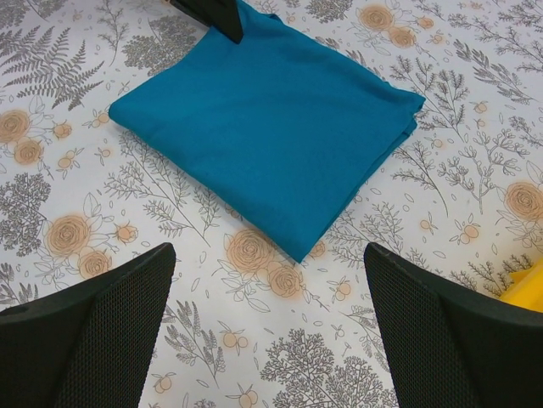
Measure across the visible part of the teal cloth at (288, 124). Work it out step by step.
True size ≈ 22.4 cm
Endpoints: (192, 50), (363, 182)
Size in pixels = √((363 - 192)² + (182 - 50)²) = 216 px
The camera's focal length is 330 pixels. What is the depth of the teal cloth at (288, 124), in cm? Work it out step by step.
Distance from the camera = focal length × true size / size in pixels = 330 × 22.4 / 216 = 34.2 cm
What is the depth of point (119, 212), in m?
0.314
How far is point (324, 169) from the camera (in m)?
0.304
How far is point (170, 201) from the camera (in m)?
0.318
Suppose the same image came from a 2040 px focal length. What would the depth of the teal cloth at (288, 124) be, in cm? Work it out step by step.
Distance from the camera = focal length × true size / size in pixels = 2040 × 22.4 / 216 = 211.6 cm
